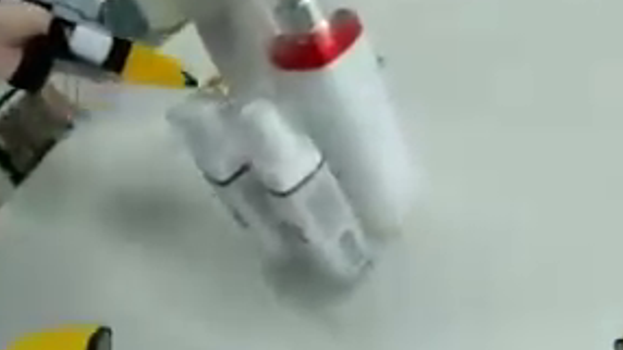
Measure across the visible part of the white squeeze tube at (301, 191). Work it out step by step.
Real span ≈ 3.0 cm
Edge pixels: (272, 206), (331, 177)
Apparent span = sqrt((331 - 272)^2 + (206 - 177)^2) = 66 px
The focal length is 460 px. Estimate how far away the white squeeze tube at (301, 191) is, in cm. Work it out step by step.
Depth = focal length * real span / apparent span = 460 * 3.0 / 66 = 20.9 cm
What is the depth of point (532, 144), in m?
0.282
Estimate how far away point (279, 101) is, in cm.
22.8
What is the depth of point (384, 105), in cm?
22.8
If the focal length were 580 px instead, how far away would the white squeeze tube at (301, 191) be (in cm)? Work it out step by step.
Depth = focal length * real span / apparent span = 580 * 3.0 / 66 = 26.4 cm
